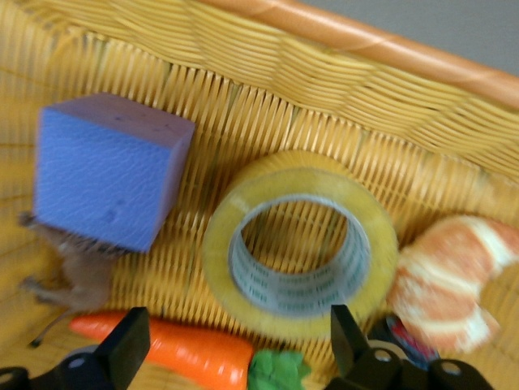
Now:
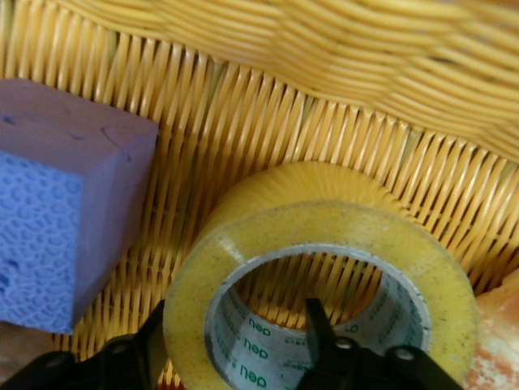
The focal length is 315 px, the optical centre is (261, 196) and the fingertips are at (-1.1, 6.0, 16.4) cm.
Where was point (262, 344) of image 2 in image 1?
[263, 279]
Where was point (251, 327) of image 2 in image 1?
[255, 269]
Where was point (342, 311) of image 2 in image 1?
[320, 259]
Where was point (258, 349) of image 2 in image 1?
[260, 281]
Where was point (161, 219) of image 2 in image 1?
[192, 191]
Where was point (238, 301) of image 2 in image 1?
[245, 250]
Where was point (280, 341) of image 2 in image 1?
[276, 279]
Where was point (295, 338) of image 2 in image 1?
[286, 278]
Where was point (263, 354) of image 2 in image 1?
[264, 284]
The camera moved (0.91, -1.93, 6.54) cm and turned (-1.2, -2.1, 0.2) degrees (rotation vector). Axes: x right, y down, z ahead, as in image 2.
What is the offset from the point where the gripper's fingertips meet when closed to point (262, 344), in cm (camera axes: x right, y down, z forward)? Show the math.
In image 1: (263, 279)
Lens distortion: small
Corrected for the turn = (263, 279) rotated by (1.2, 2.1, -0.2) degrees = (275, 272)
Shift in y = 272 - 344 = -72 px
Pixels from centre = 272 - 196 = 76 px
Depth = (focal length * move down - pixels from centre * move ahead) / shift = (315 * (-1.93) - 76 * 6.54) / (-72) = (-607.95 - 497.04) / (-72) = -1104.99 / (-72) = 15.3 cm
Right of the camera = (x - centre x) * depth / focal length = (262 - 261) * 15.3 / 315 = 0.0 cm
Down from the camera = (y - centre y) * depth / focal length = (344 - 196) * 15.3 / 315 = 7.2 cm
From the fingertips = (right, down, depth) - fingertips = (0.0, 7.2, 15.3) - (-1.1, 6.0, 16.4) = (1.1, 1.2, -1.1) cm
If I closed now, would that point be between the fingertips? maybe
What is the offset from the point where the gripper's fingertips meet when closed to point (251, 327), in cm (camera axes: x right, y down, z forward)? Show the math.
In image 1: (255, 269)
Lens distortion: small
Corrected for the turn = (255, 269) rotated by (1.2, 2.1, -0.2) degrees = (267, 262)
Shift in y = 262 - 327 = -65 px
Pixels from centre = 262 - 196 = 66 px
Depth = (focal length * move down - pixels from centre * move ahead) / shift = (315 * (-1.93) - 66 * 6.54) / (-65) = (-607.95 - 431.64) / (-65) = -1039.59 / (-65) = 16.0 cm
Right of the camera = (x - centre x) * depth / focal length = (251 - 261) * 16.0 / 315 = -0.5 cm
Down from the camera = (y - centre y) * depth / focal length = (327 - 196) * 16.0 / 315 = 6.7 cm
From the fingertips = (right, down, depth) - fingertips = (-0.5, 6.7, 16.0) - (-1.1, 6.0, 16.4) = (0.6, 0.7, -0.4) cm
If I closed now, would that point be between the fingertips? yes
